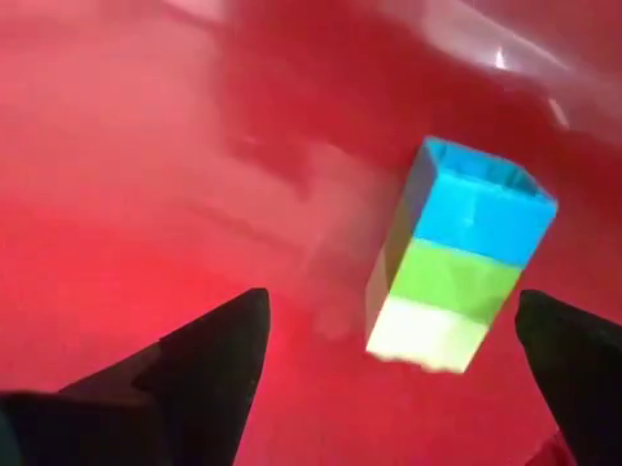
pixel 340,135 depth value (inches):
4.9
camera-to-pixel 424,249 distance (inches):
4.1
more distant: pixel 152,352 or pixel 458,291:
pixel 458,291
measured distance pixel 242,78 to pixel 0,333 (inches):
5.8
